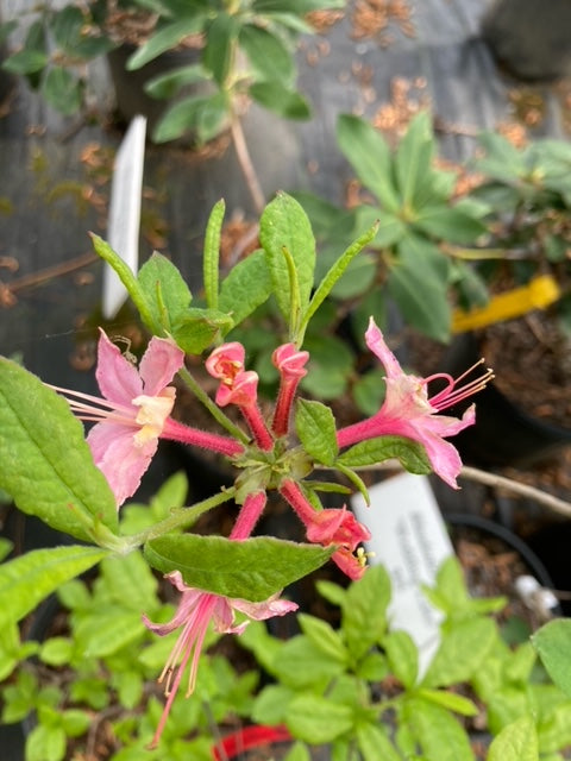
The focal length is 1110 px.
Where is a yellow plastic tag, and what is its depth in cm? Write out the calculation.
Location: (509, 304)
Edge pixels: (452, 327), (558, 285)
Apparent size = √((558 − 452)² + (327 − 285)²) = 114 px
Real size ≈ 5.7 cm
Depth = focal length × real size / apparent size = 1110 × 5.7 / 114 = 55.5 cm
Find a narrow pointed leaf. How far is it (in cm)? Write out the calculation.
Location: (236, 563)
Edge pixels: (148, 558), (321, 565)
Apparent size = √((321 − 148)² + (565 − 558)²) = 173 px
Real size ≈ 4.3 cm
Depth = focal length × real size / apparent size = 1110 × 4.3 / 173 = 27.6 cm
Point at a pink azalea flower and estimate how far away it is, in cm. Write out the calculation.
Location: (135, 414)
Edge pixels: (135, 490), (151, 338)
Apparent size = √((151 − 135)² + (490 − 338)²) = 153 px
Real size ≈ 4.4 cm
Depth = focal length × real size / apparent size = 1110 × 4.4 / 153 = 31.9 cm
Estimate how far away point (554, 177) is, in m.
0.578
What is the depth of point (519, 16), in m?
0.818
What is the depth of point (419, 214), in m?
0.550
